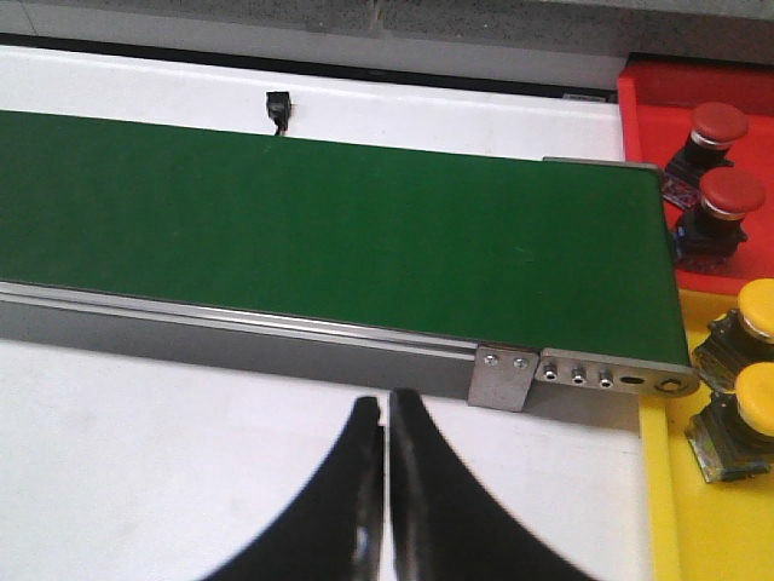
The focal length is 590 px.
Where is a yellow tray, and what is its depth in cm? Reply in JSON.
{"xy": [710, 529], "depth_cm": 32.1}
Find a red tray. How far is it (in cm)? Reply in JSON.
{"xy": [659, 93], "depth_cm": 53.2}
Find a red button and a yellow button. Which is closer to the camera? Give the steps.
Red button: at (732, 190), depth ≈ 36.8 cm
Yellow button: at (756, 378), depth ≈ 29.1 cm
Depths: 29.1 < 36.8
Closer: yellow button
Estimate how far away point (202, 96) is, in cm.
56.8
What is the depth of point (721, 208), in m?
0.368
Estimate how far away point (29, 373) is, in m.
0.392
